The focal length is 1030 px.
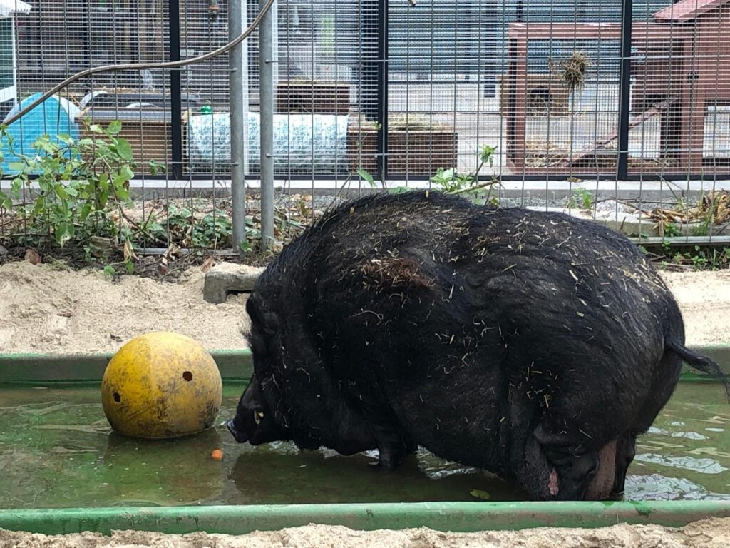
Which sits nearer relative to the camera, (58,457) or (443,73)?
(58,457)

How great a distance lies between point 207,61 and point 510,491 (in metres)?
5.34

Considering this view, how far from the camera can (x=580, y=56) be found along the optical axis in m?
8.50

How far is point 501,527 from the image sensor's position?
11.1 ft

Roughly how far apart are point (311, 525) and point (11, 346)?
3.76 meters

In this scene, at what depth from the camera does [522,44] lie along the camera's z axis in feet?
29.2

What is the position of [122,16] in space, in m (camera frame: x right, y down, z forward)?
(-2.00, -2.12, 8.49)

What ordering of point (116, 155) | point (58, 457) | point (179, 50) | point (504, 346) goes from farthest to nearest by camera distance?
point (179, 50)
point (116, 155)
point (58, 457)
point (504, 346)

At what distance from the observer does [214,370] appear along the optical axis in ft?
16.4

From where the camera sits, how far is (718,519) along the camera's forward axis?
3.41m

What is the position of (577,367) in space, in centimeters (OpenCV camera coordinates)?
(77, 34, 373)

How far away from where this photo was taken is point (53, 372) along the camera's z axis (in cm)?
578

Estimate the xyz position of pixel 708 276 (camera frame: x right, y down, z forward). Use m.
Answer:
(2.56, 0.02, 7.66)

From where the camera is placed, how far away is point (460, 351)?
394 centimetres

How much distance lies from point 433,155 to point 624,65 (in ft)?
5.89

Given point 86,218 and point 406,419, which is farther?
point 86,218

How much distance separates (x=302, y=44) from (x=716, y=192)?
3.73 metres

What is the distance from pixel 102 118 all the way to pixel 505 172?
11.8ft

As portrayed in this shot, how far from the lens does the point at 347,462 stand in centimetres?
478

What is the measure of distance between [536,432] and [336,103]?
4.95 meters

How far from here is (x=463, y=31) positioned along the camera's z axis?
8.72 meters

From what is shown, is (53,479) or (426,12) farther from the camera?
(426,12)

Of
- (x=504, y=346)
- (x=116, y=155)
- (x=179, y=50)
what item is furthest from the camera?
(x=179, y=50)
